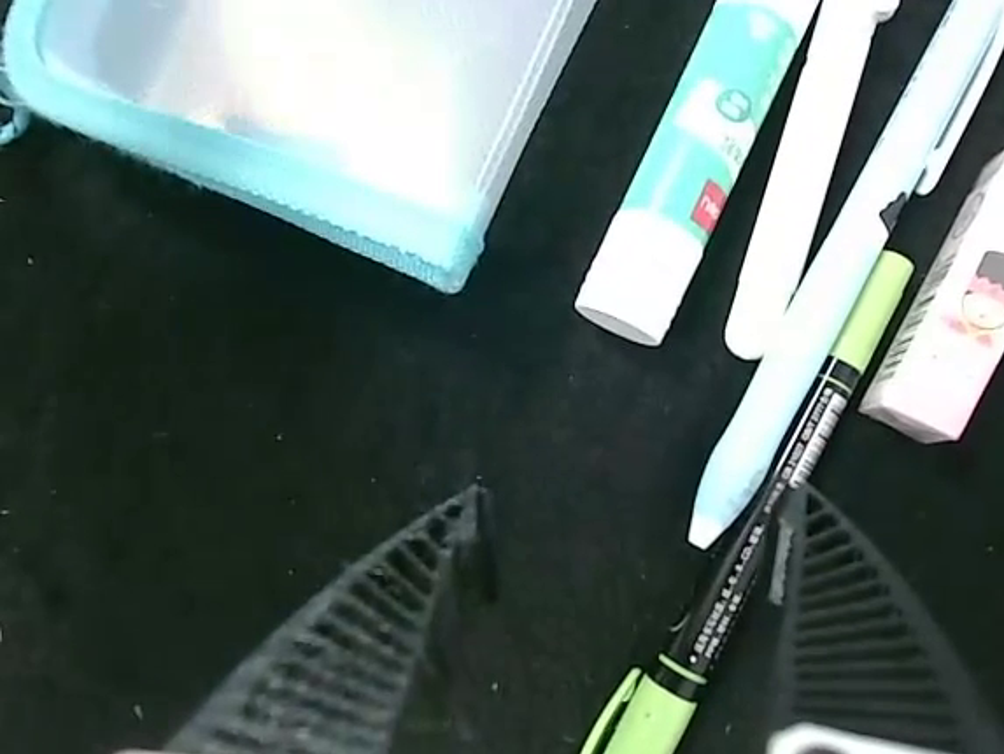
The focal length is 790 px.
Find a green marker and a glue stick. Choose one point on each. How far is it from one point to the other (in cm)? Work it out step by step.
Green marker: pixel (806, 423), depth ≈ 16.2 cm
Glue stick: pixel (701, 153), depth ≈ 16.0 cm
Difference in the image plane ≈ 5.9 cm
Depth difference = 16.2 − 16.0 = 0.2 cm
Total distance = √(difference in the image plane² + depth difference²) = √(5.9² + 0.2²) = 5.9 cm
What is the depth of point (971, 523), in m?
0.16
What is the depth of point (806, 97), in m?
0.17
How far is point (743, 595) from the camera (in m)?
0.16
